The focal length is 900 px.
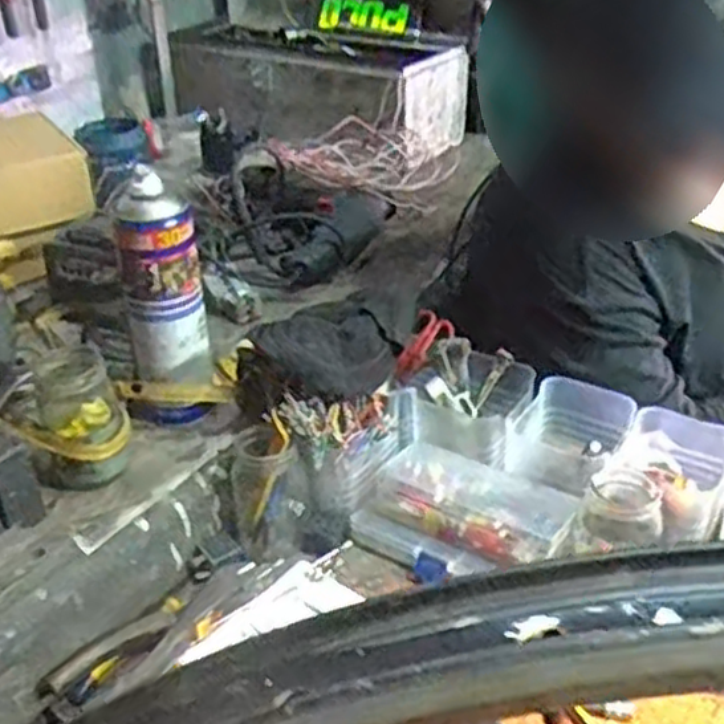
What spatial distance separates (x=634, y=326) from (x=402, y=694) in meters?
0.734

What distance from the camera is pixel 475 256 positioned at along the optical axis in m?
1.056

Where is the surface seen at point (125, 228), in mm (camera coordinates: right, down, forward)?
(-188, -105, 711)

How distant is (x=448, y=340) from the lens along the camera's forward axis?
33.64 inches

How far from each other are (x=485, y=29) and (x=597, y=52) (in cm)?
64.1

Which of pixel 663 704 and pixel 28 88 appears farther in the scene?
pixel 28 88

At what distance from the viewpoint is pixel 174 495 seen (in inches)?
28.83

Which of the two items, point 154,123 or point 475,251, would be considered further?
point 154,123

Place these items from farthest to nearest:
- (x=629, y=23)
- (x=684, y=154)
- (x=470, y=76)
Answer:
(x=470, y=76), (x=684, y=154), (x=629, y=23)

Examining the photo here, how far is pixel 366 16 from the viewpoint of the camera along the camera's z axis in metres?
1.498

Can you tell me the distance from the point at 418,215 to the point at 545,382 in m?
0.423

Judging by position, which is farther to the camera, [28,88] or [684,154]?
[28,88]

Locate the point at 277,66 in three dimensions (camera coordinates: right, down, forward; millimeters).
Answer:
(-129, -446, 1383)

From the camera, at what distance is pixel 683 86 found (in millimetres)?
768

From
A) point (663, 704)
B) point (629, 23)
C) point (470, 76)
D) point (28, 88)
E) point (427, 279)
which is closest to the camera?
point (663, 704)

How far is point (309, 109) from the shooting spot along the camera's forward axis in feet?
4.658

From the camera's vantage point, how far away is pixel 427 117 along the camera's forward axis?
4.320ft

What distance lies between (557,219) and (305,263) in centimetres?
29.4

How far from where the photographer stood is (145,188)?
693 millimetres

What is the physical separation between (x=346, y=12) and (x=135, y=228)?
0.940 m

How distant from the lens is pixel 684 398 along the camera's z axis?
0.842 metres

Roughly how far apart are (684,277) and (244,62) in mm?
791

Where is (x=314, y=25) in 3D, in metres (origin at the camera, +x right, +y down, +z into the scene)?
(-0.079, -0.556, 1.519)
